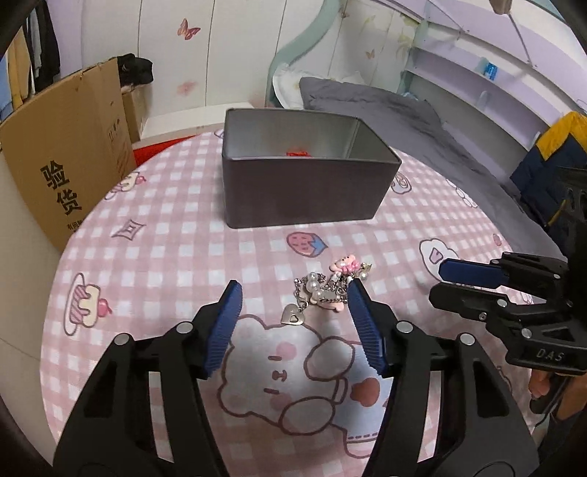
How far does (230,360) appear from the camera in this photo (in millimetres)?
114

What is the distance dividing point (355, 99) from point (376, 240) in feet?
3.77

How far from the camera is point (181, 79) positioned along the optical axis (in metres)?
0.93

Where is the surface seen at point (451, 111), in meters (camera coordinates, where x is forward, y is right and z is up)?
(1.220, 1.147, 0.838)

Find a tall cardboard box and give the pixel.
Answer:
(70, 165)

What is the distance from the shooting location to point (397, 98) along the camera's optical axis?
46.10 inches

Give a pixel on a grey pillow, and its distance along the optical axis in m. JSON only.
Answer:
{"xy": [385, 106], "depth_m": 1.112}

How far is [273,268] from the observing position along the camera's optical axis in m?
0.16

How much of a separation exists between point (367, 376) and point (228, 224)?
154 mm

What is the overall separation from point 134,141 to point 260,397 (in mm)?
1100

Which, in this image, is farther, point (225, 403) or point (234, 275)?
point (234, 275)

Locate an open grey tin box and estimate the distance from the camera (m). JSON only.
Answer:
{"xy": [305, 191], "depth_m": 0.167}

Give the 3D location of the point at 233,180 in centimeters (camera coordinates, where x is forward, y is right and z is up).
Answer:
(14.5, -4.1, 3.0)

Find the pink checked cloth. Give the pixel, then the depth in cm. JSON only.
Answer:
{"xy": [165, 239], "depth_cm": 16.1}

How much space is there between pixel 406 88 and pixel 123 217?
2073 mm

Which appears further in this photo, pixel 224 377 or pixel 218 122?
pixel 218 122

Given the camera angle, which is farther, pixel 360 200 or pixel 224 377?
pixel 360 200

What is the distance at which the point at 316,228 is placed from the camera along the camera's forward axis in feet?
0.64

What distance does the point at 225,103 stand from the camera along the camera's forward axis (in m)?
1.16

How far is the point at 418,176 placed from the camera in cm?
29.8

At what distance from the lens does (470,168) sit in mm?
855

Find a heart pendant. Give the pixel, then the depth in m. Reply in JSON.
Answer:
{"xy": [292, 315], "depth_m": 0.140}
